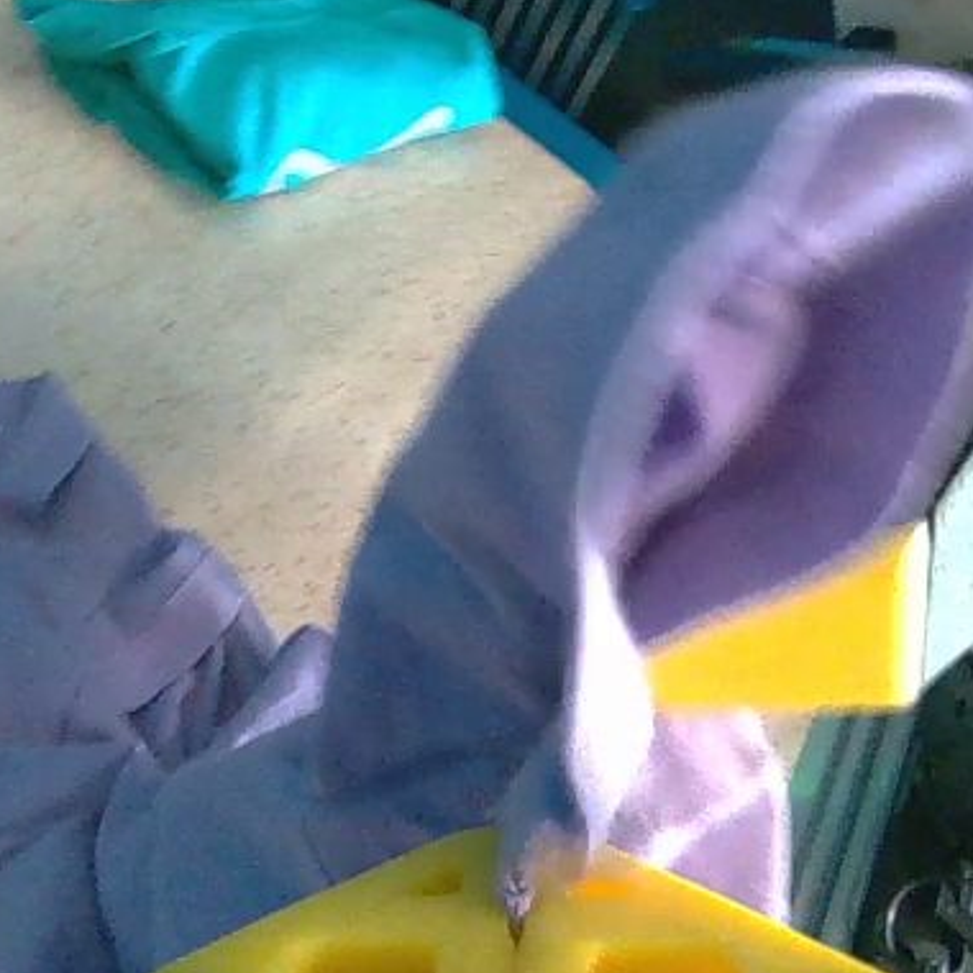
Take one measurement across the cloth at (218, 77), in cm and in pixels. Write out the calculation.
Physical span: about 23.2 cm
Endpoints: (80, 106), (471, 25)
Span in pixels = sqrt((471 - 80)^2 + (106 - 25)^2) = 399 px
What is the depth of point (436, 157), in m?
0.61
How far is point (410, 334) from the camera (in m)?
0.52
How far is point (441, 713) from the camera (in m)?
0.10
